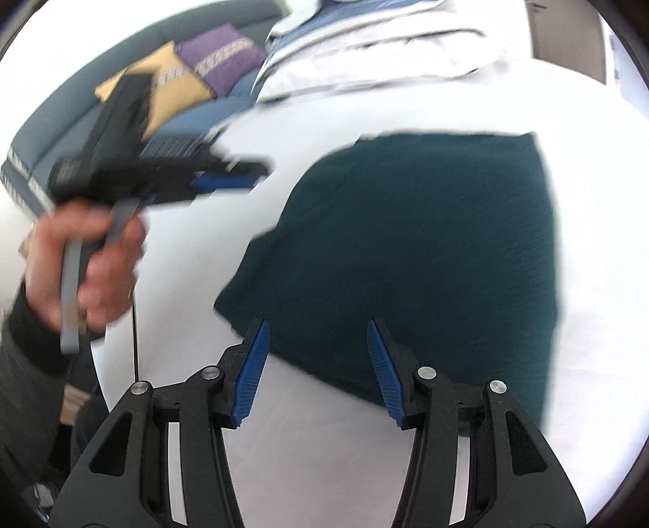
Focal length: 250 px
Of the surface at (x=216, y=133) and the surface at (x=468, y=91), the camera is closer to the surface at (x=468, y=91).
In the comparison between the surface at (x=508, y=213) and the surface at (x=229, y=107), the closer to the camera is the surface at (x=508, y=213).
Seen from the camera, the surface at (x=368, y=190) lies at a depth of 22 centimeters.
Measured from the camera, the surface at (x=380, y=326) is 11 centimeters away.
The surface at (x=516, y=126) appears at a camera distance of 24 centimeters.
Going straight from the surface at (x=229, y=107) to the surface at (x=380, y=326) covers 96 centimeters.
